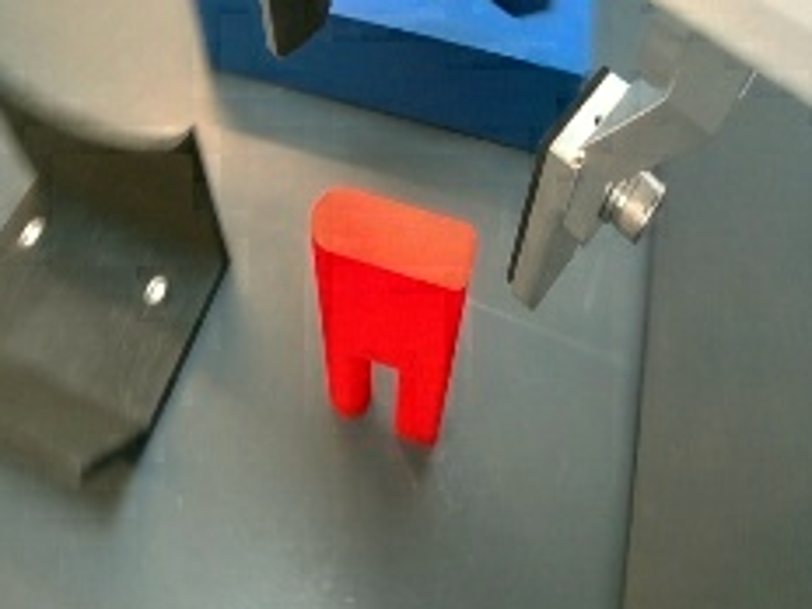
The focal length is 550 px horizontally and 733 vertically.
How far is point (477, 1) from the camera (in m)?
0.307
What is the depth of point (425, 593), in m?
0.220
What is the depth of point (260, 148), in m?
0.325
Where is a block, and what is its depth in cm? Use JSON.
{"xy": [393, 281], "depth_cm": 17.0}
